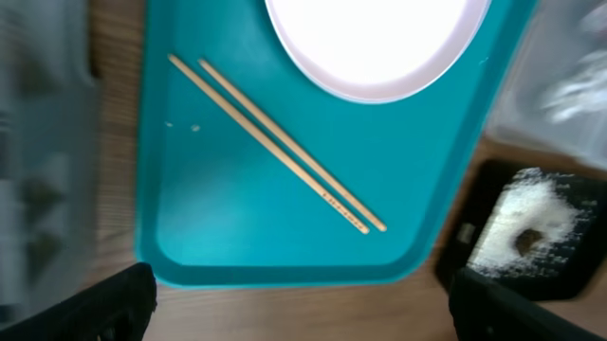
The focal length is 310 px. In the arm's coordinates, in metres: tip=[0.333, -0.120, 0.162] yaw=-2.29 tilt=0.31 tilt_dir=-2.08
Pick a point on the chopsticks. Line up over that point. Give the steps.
Chopsticks: at (271, 145)
Where the gripper would land: (238, 135)
Offset right in the image ~ 0.026 m
Offset up in the image ~ -0.012 m
Image right, in the arm's axes = (cos(yaw), sin(yaw)) = (cos(-2.29), sin(-2.29)) = (-0.659, -0.752)
Image up, in the arm's axes = (-sin(yaw), cos(yaw)) = (0.752, -0.659)
Move = offset right * image right + offset up * image up = 0.026 * (-0.659, -0.752) + (-0.012) * (0.752, -0.659) = (-0.026, -0.012) m
Target = tip + move = (0.333, -0.120) + (-0.026, -0.012) = (0.307, -0.132) m
Distance to move = sqrt((-0.026)**2 + (-0.012)**2) = 0.029 m
Lined up before the move (within 0.02 m)? 0.029 >= 0.02, so no
